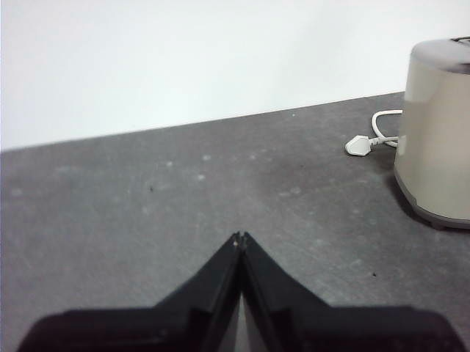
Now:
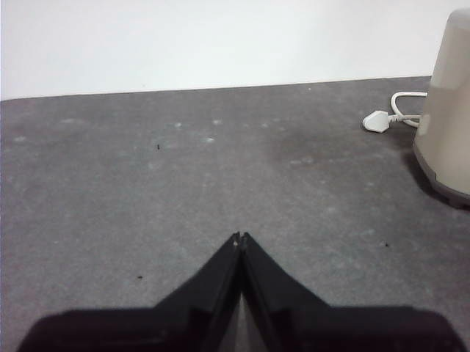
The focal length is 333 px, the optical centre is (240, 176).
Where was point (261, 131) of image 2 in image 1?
[249, 164]
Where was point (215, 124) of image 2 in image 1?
[205, 160]
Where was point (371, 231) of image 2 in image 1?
[359, 261]
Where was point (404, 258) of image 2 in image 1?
[391, 286]
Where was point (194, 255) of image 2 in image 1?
hidden
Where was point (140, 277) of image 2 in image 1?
hidden
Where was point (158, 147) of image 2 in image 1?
[151, 189]
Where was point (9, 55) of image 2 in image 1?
[2, 108]
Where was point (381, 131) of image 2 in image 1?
[363, 155]
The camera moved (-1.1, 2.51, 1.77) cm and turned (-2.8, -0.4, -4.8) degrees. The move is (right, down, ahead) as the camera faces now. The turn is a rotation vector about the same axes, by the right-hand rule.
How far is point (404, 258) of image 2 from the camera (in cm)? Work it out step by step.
In image 1: (391, 286)
Lens distortion: small
With the camera's turn undone = (391, 286) rotated by (2.8, 0.4, 4.8) degrees = (382, 281)
Disparity in y = 281 − 258 = 23 px
Pixels from centre = 281 − 176 = 105 px
Depth = (focal length × move down − pixels from centre × move ahead) / disparity = (333 × 2.51 − 105 × 1.77) / 23 = (835.83 − 185.85) / 23 = 649.98 / 23 = 28.3 cm
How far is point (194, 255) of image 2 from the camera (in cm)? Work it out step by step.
In image 1: hidden, so can't triangulate
Depth by eye ≈ 29.1 cm
